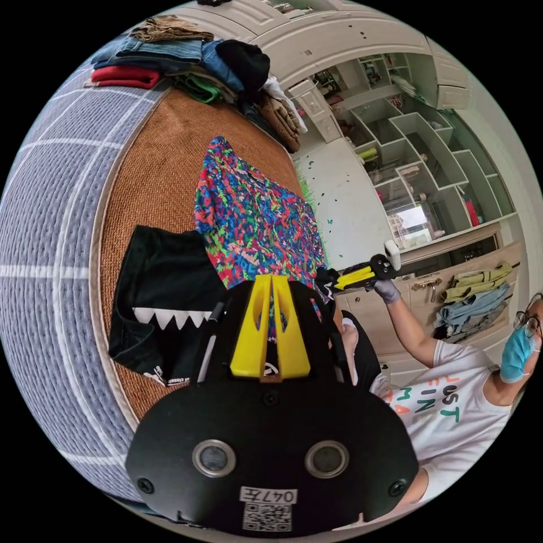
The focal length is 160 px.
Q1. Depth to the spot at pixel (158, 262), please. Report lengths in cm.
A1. approximately 24.3 cm

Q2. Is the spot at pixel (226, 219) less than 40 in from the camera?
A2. yes

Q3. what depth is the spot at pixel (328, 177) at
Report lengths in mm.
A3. approximately 2163 mm

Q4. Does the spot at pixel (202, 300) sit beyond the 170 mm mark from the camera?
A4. yes

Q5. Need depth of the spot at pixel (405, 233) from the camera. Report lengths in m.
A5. approximately 1.711 m

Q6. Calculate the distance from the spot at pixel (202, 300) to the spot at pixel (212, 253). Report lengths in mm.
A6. approximately 109 mm

